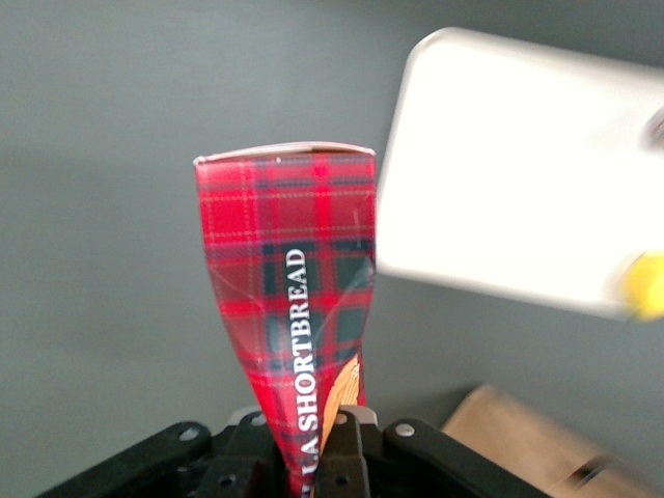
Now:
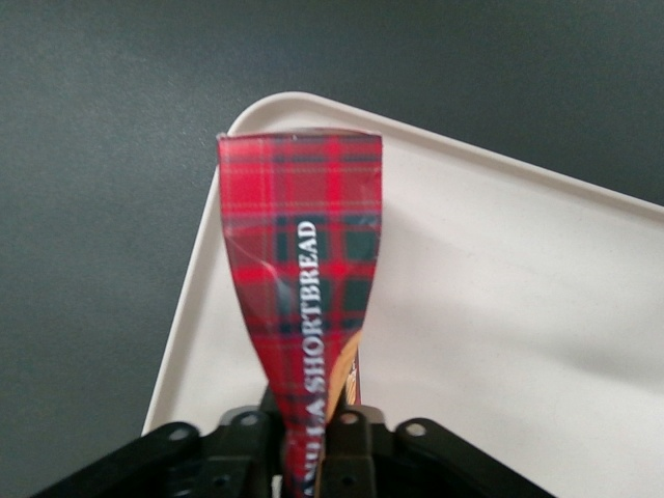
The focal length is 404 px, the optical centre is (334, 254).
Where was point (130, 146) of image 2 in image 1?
[359, 66]
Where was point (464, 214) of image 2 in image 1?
[513, 84]
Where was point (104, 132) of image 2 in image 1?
[347, 60]
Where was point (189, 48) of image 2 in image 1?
[384, 14]
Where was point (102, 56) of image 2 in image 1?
[345, 23]
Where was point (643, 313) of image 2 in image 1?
[600, 126]
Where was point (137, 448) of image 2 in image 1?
on the gripper
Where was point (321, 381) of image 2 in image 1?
moved
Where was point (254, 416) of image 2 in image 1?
on the gripper
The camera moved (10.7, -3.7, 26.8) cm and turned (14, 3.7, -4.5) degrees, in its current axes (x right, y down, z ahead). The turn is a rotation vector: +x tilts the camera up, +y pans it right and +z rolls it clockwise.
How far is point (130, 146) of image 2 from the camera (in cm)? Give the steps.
In image 1: (359, 66)
Lens distortion: small
Corrected for the turn = (359, 66) rotated by (-14, -3.7, 4.5) degrees = (342, 177)
Disparity in x = 342 - 130 = 212 px
Pixels from centre = 342 - 334 = 8 px
Depth = (focal length * move right - pixels from centre * move ahead) / disparity = (404 * 10.7 - 8 * 26.8) / 212 = (4322.8 - 214.4) / 212 = 4108.4 / 212 = 19.4 cm
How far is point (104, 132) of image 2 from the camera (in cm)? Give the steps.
In image 1: (347, 60)
Lens distortion: small
Corrected for the turn = (347, 60) rotated by (-14, -3.7, 4.5) degrees = (331, 171)
Disparity in x = 331 - 104 = 227 px
Pixels from centre = 331 - 334 = -3 px
Depth = (focal length * move right - pixels from centre * move ahead) / disparity = (404 * 10.7 - (-3) * 26.8) / 227 = (4322.8 - (-80.4)) / 227 = 4403.2 / 227 = 19.4 cm
